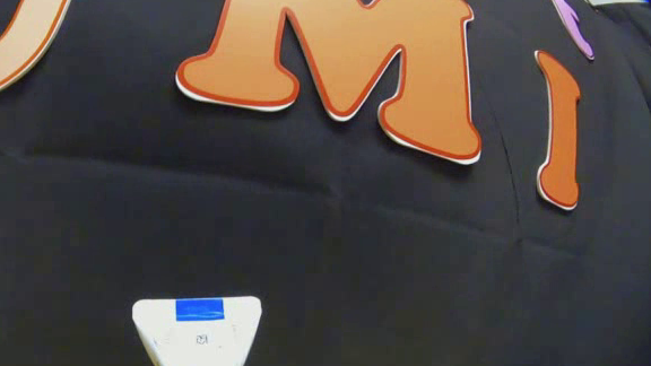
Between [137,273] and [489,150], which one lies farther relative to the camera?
[489,150]

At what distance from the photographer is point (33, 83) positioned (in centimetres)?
28.5

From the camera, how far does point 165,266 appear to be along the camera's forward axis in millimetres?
329

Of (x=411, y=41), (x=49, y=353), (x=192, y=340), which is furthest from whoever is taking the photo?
(x=411, y=41)

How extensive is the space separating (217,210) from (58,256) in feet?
0.59

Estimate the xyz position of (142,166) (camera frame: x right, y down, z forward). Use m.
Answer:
(-0.177, -0.024, 0.326)

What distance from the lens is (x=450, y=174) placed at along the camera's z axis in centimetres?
45.4

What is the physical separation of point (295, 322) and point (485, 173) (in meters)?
0.34

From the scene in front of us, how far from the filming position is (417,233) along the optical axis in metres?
0.44

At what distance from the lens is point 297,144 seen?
0.38 meters

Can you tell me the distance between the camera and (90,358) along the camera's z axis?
0.29 meters

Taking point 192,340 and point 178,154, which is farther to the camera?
point 178,154

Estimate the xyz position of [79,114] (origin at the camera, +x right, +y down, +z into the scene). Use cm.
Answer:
(-23.9, -9.3, 30.4)

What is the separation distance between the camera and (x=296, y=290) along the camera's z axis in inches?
15.08

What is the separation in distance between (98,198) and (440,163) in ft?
1.31

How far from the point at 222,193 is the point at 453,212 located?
0.29m

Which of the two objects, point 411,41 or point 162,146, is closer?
point 162,146

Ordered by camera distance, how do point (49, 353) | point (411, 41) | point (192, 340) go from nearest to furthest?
1. point (192, 340)
2. point (49, 353)
3. point (411, 41)

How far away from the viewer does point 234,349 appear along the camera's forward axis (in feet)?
0.38

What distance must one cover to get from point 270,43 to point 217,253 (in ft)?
0.88

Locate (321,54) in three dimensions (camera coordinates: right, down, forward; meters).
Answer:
(0.007, -0.166, 0.395)

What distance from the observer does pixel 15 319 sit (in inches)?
10.19

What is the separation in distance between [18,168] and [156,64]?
19.4 cm
